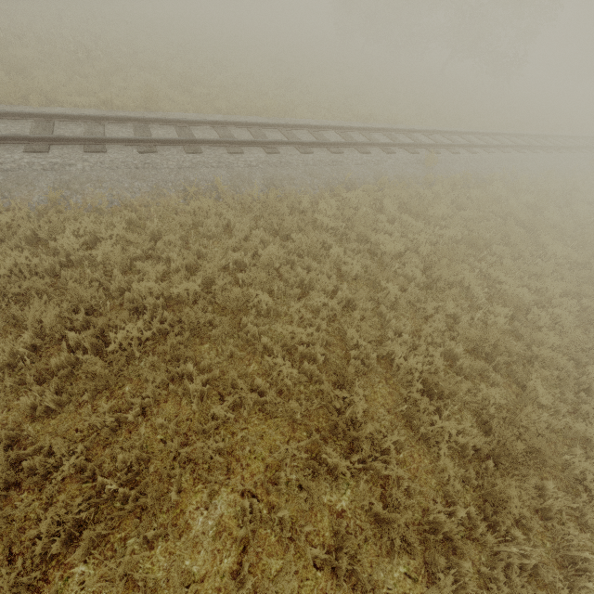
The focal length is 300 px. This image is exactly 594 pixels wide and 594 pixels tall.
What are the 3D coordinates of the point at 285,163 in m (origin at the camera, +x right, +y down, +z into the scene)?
(-0.37, -4.24, 9.46)

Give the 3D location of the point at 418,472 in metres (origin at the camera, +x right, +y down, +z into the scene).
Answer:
(1.80, 2.61, 4.41)

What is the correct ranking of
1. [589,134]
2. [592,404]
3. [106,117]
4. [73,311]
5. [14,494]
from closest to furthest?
[14,494]
[73,311]
[592,404]
[106,117]
[589,134]

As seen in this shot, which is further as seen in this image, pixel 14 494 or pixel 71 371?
pixel 71 371

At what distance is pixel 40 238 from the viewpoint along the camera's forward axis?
20.4ft

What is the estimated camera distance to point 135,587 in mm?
3154

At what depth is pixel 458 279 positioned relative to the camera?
7.29 metres

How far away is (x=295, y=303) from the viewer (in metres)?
6.10

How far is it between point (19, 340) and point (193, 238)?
3.78m

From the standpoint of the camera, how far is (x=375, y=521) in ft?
12.9

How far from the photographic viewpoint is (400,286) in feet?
21.9

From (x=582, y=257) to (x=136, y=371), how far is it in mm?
11978

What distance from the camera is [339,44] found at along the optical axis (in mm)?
30250

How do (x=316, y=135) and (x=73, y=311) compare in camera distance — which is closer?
(x=73, y=311)

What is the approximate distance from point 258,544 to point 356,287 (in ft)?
16.1

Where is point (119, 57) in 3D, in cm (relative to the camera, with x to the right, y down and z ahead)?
(-915, -1236, 1530)

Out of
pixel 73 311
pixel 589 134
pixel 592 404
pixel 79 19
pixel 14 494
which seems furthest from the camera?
pixel 589 134

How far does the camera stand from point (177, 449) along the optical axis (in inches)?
159

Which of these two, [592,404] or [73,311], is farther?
[592,404]

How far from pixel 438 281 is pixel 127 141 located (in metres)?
9.01

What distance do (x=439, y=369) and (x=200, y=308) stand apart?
438 centimetres

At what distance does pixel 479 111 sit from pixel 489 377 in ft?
76.9
